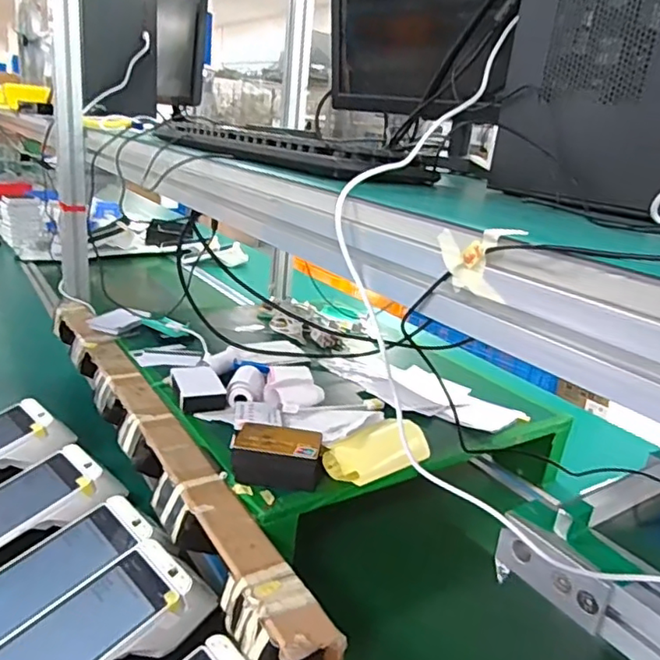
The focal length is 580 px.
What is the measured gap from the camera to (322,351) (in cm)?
95.2

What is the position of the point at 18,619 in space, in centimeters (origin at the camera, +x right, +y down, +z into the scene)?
(-26.8, 25.0, 49.7)

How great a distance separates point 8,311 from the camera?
1.410 meters

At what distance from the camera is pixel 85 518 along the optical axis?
23.10 inches

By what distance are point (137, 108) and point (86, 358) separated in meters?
0.702

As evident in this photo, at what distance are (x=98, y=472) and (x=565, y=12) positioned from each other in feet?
2.082

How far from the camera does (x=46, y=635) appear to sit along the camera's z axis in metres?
0.480

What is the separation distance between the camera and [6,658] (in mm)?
467

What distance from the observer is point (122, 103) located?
1.277 m

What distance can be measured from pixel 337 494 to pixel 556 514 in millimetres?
241

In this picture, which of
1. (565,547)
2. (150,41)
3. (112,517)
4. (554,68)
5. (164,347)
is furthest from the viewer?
(150,41)

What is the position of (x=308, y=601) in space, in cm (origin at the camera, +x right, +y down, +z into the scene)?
(-1.7, 21.6, 46.1)

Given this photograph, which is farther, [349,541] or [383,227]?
[349,541]

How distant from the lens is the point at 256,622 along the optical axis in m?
0.441

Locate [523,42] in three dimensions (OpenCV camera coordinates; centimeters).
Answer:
(16.2, -24.0, 48.5)

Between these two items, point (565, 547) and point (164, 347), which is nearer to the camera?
point (565, 547)

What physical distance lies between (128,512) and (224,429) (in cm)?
14.7

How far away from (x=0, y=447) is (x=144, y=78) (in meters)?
0.911

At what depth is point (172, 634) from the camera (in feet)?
1.654

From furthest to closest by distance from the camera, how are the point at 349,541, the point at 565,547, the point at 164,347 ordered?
the point at 164,347 → the point at 349,541 → the point at 565,547

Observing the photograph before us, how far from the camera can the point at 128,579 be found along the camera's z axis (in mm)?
515

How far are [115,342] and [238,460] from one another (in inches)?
16.24
